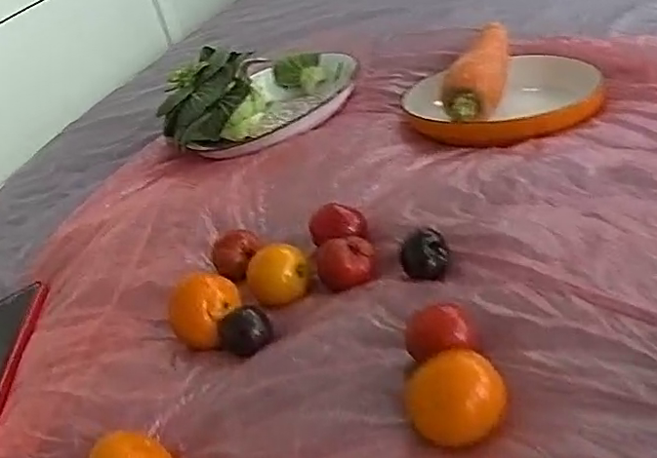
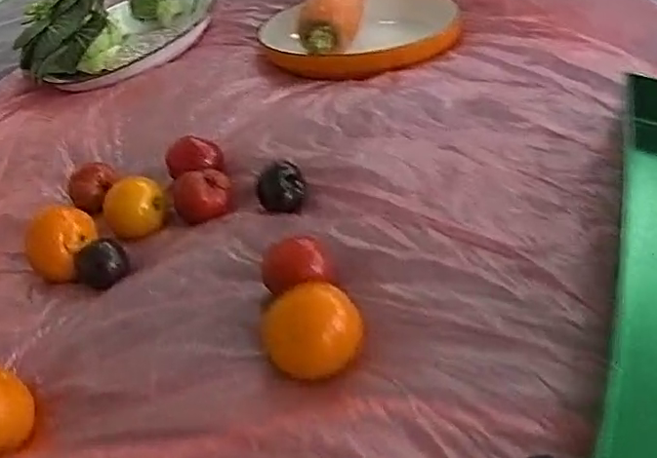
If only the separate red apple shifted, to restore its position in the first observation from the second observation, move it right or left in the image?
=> Right
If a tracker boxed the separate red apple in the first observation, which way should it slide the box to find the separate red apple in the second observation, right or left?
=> Left
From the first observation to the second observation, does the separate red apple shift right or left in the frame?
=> Left
